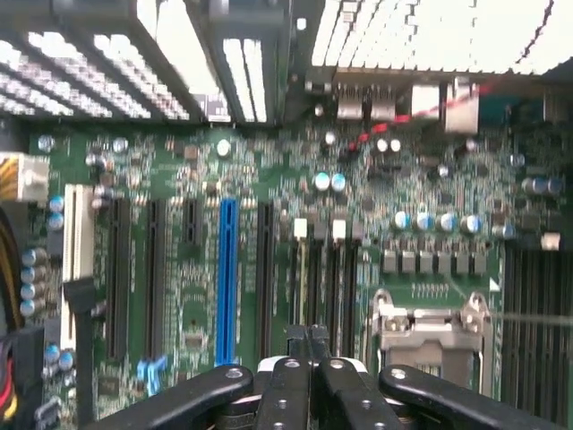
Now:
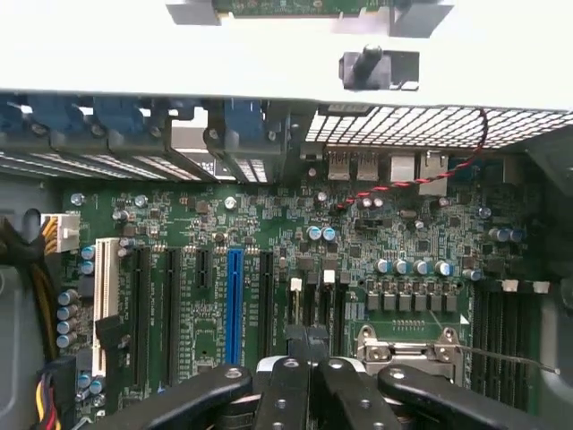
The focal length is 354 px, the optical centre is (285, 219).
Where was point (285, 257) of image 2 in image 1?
[287, 211]
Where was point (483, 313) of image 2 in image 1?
[515, 275]
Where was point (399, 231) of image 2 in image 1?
[419, 181]
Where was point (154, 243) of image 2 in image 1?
[135, 195]
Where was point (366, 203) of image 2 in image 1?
[381, 147]
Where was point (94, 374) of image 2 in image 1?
[63, 346]
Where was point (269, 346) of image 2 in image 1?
[269, 315]
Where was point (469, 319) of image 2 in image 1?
[500, 284]
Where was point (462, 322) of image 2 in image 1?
[491, 287]
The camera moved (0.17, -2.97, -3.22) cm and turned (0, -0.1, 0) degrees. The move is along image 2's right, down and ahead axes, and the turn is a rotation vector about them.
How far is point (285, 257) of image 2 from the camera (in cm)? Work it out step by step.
In image 1: (287, 211)
Lens distortion: small
Without the rotation = (287, 211) rotated by (0, 0.1, 0) degrees = (288, 211)
Shift in y = 211 - 257 = -46 px
Pixels from centre = 211 - 219 = -8 px
Depth = (focal length * move down - pixels from centre * move ahead) / shift = (354 * (-2.97) - (-8) * (-3.22)) / (-46) = (-1051.38 - 25.76) / (-46) = -1077.14 / (-46) = 23.4 cm
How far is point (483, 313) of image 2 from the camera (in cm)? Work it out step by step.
In image 1: (515, 275)
Lens distortion: small
Without the rotation = (515, 275) rotated by (0, 0.1, 0) degrees = (516, 275)
Shift in y = 275 - 313 = -38 px
Pixels from centre = 275 - 219 = 56 px
Depth = (focal length * move down - pixels from centre * move ahead) / shift = (354 * (-2.97) - 56 * (-3.22)) / (-38) = (-1051.38 - (-180.32)) / (-38) = -871.06 / (-38) = 22.9 cm
